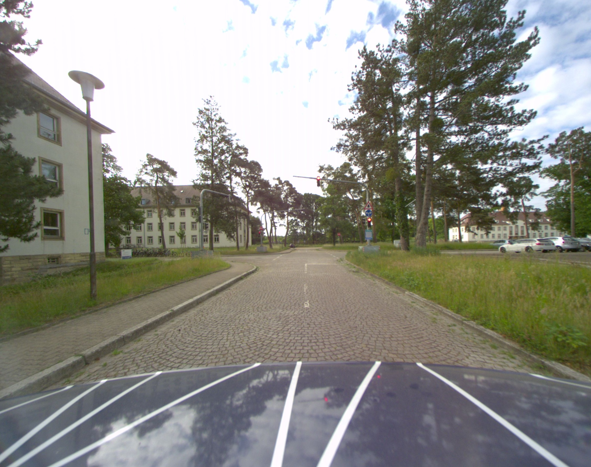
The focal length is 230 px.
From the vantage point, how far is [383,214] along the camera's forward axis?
5012 cm

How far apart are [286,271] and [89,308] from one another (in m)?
9.33

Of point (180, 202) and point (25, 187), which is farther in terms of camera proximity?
point (180, 202)

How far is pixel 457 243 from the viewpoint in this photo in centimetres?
3459

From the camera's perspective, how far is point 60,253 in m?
17.4

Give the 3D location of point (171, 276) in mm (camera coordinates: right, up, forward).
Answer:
(-5066, -1800, 9672)

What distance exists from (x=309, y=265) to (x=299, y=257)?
915 centimetres

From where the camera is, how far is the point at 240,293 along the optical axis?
816 cm

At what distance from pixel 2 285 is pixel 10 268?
3.30ft

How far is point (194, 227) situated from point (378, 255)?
183 feet

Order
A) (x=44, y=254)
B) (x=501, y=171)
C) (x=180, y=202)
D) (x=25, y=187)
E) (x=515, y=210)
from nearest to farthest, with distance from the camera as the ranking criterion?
(x=25, y=187), (x=44, y=254), (x=501, y=171), (x=180, y=202), (x=515, y=210)

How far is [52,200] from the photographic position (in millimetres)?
8695

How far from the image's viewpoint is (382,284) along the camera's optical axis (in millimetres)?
9013

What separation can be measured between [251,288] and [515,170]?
19.7 m

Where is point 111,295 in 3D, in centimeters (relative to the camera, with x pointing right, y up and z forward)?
(-517, -175, 663)

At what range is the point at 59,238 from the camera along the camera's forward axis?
1759cm

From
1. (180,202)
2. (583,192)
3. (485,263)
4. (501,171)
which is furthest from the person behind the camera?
(583,192)

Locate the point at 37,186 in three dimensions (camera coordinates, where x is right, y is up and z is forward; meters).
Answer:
(-7.76, 1.39, 7.29)

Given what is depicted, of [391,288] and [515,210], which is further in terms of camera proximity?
[515,210]

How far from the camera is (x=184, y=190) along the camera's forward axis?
223ft

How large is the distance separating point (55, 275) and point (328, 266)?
1933 cm

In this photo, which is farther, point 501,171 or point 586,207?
point 586,207

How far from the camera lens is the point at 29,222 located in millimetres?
9284
